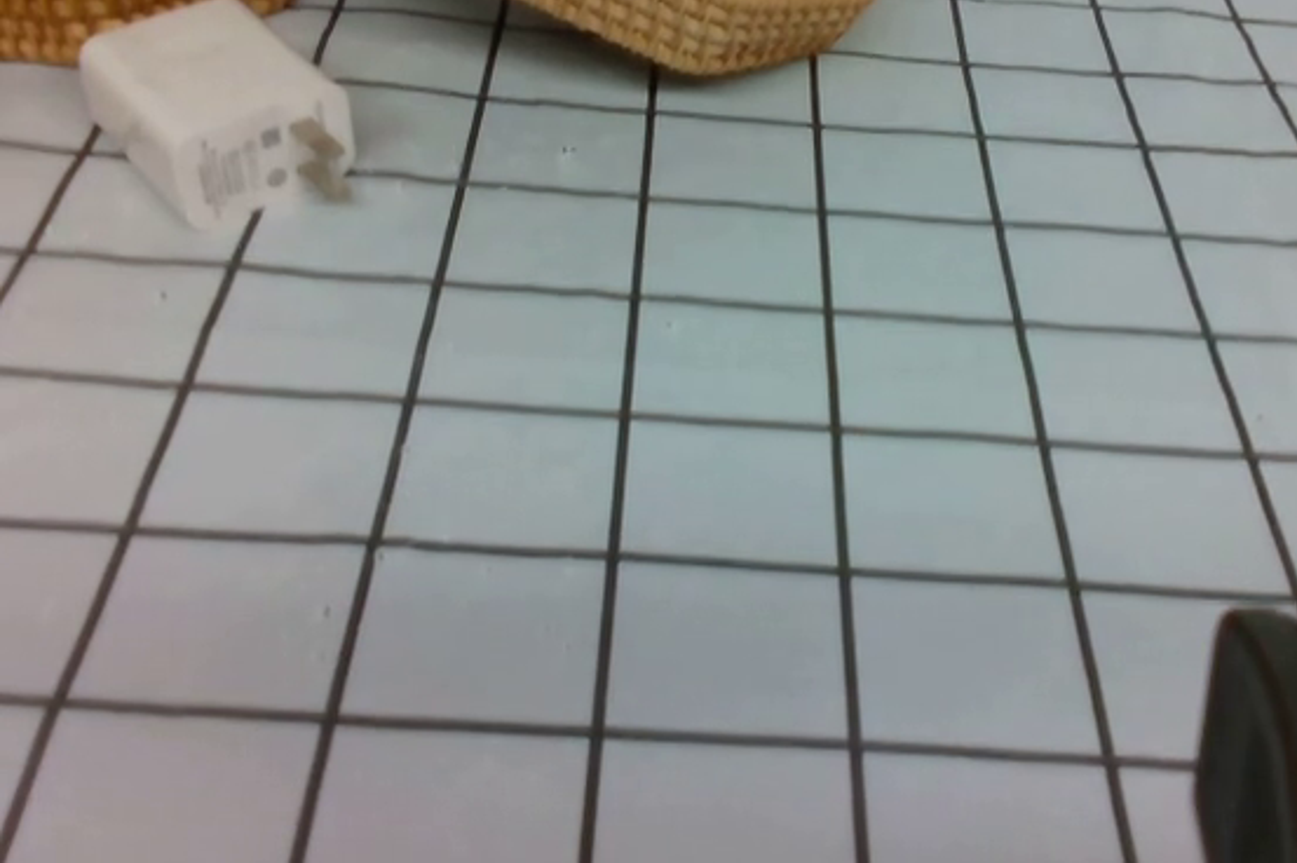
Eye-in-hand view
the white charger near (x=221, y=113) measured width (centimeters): 5
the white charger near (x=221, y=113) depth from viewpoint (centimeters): 34
